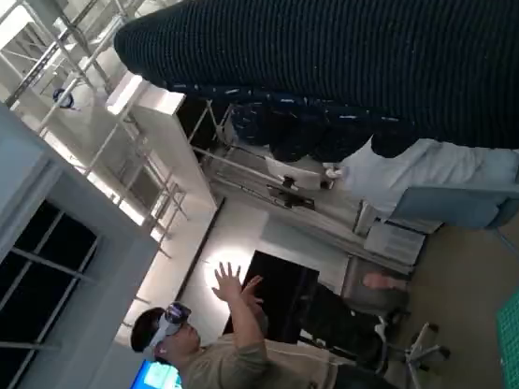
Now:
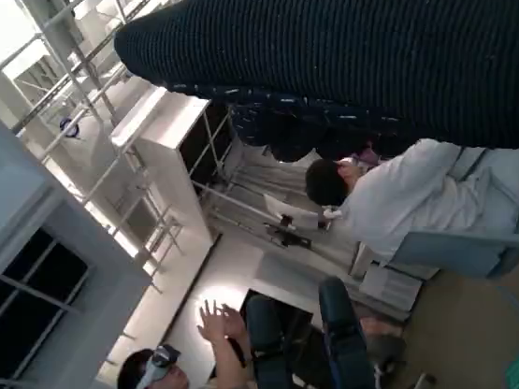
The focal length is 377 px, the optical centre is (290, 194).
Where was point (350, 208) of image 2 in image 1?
[349, 165]
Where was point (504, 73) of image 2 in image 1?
on the gripper
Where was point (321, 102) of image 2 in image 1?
on the gripper
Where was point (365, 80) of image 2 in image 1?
on the gripper
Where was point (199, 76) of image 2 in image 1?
on the gripper
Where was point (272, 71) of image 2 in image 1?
on the gripper
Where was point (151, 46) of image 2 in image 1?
on the gripper
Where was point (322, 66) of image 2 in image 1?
on the gripper
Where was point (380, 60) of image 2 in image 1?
on the gripper
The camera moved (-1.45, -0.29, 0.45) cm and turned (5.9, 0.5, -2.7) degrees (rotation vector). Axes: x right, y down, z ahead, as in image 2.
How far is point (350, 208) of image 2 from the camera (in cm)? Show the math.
In image 1: (349, 165)
Lens distortion: small
With the camera's turn undone = (349, 165) rotated by (-5.9, -0.5, 2.7) degrees = (346, 207)
Parallax in x = 346 - 350 = -4 px, too small to triangulate
Depth: about 126.9 cm
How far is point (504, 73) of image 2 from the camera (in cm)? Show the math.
In image 1: it moves with the camera, so can't triangulate
Depth: about 5.6 cm
